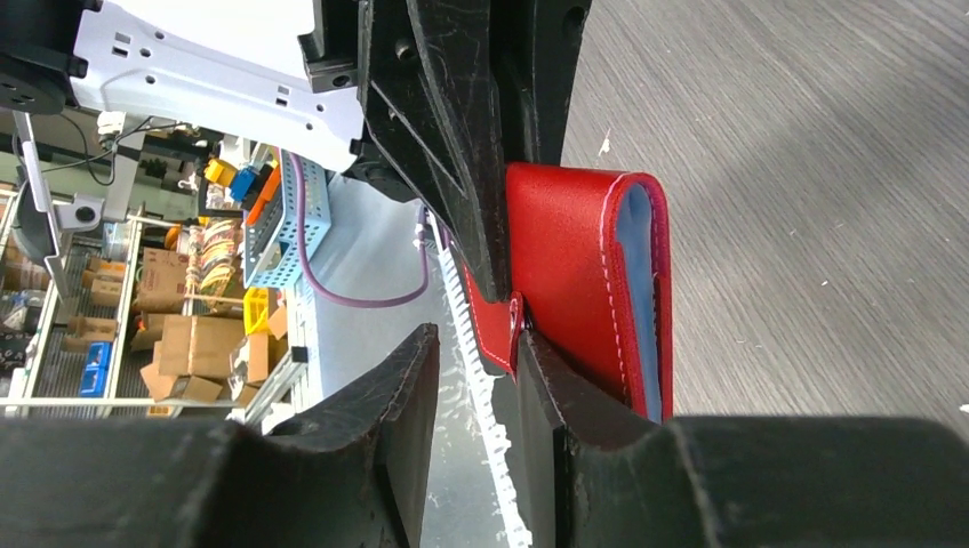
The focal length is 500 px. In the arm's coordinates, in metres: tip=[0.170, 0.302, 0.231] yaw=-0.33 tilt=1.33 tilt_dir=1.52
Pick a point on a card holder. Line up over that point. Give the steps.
Card holder: pixel (586, 216)
Where the gripper would land: (767, 382)
Offset right in the picture ~ 0.056 m (measured in the arm's xy plane; from this camera angle, the point appears left of the landing spot)
Offset up in the picture ~ 0.014 m
Picture right, in the arm's axes = (cos(yaw), sin(yaw)) = (cos(-0.33), sin(-0.33)) = (0.946, -0.324)
Picture up, in the arm's axes = (-sin(yaw), cos(yaw)) = (0.324, 0.946)
Move = offset right * picture right + offset up * picture up = 0.056 * (0.946, -0.324) + 0.014 * (0.324, 0.946) = (0.058, -0.005) m
Goal = tip + move = (0.170, 0.302) + (0.058, -0.005) = (0.228, 0.297) m
Distance to move = sqrt(0.058**2 + (-0.005)**2) = 0.058 m
Lined up already (within 0.02 m)? 0.058 >= 0.02, so no
